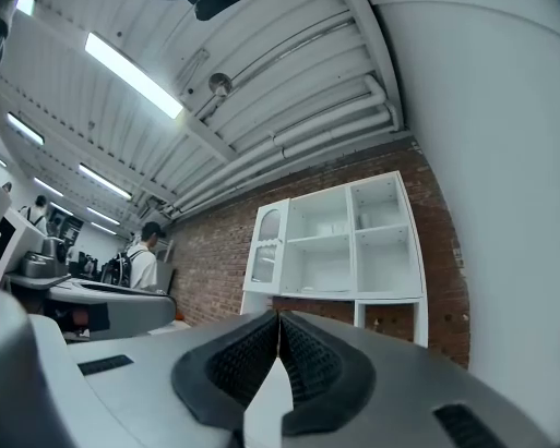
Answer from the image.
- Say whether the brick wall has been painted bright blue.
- No, the brick wall is a reddish-brown colour.
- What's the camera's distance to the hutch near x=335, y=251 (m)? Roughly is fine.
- Roughly 1.1 m.
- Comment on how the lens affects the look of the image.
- The wide-angle lens makes the room look stretched and tilted, especially towards the edges.
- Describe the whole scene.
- This is an indoor workspace seen through a wide-angle camera, with black gripper fingers in the foreground over a grey surface. A white shelf unit stands against a brick wall, below a white ceiling with exposed pipes and long light fixtures. On the left are some equipment and a person with dark hair wearing a backpack.
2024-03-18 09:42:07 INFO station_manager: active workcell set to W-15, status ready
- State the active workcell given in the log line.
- The active workcell is W-15.
